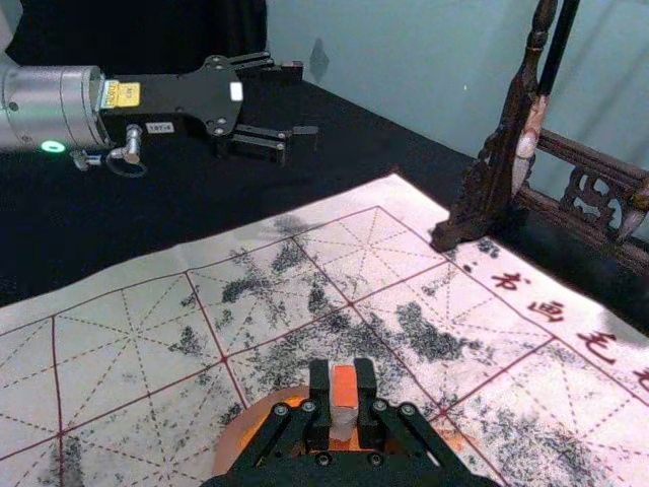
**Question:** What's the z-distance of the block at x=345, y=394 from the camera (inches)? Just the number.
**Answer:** 5.6

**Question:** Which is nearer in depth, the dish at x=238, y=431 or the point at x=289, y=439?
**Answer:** point at x=289, y=439

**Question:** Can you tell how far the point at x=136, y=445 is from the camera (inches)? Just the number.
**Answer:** 8.7

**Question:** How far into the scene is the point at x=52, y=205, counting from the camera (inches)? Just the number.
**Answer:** 16.3

